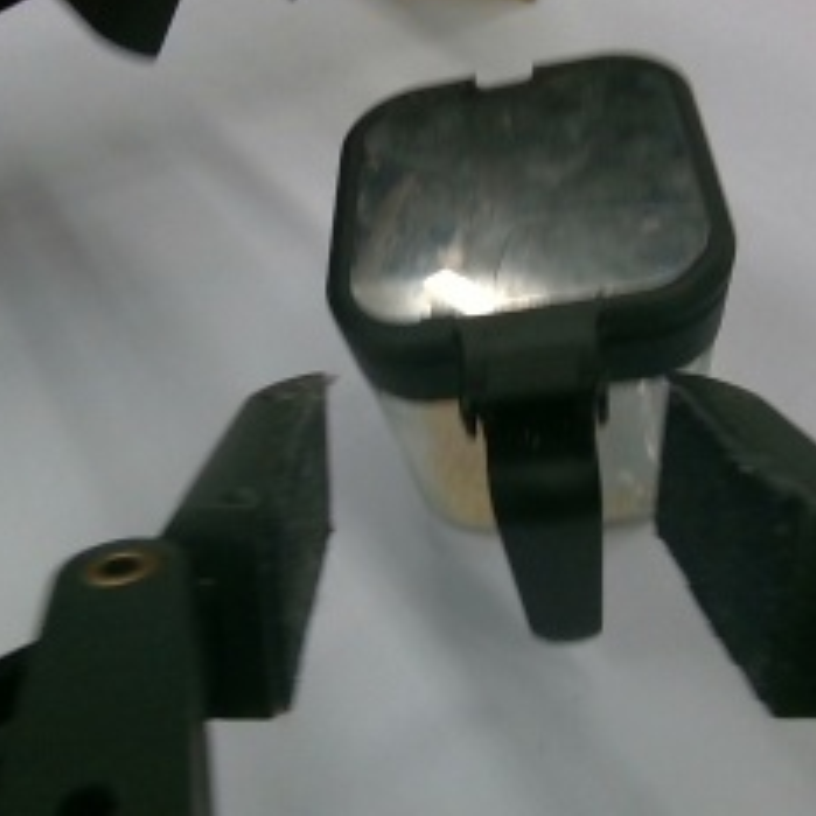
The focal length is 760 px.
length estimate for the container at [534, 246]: 10.7 cm
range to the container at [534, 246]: 13.6 cm
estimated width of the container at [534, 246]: 5.9 cm
